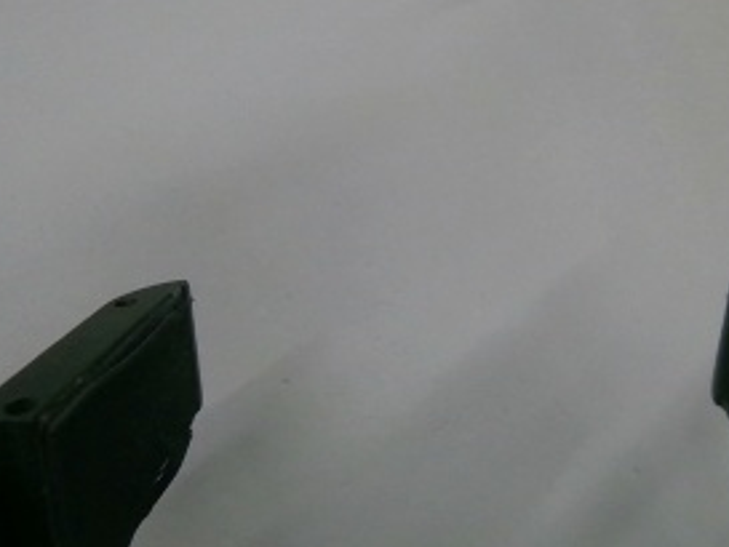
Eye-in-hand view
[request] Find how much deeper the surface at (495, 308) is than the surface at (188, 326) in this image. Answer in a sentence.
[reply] The depth gap between the surface at (188, 326) and the farther surface at (495, 308) is 1.8 in.
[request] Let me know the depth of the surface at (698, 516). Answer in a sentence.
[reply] The surface at (698, 516) is at a depth of 4.2 in.
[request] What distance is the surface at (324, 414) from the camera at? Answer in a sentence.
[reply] Measured from the camera, the surface at (324, 414) is 4.7 in away.
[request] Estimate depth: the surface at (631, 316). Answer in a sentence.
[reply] From the lens, the surface at (631, 316) is about 5.1 in away.
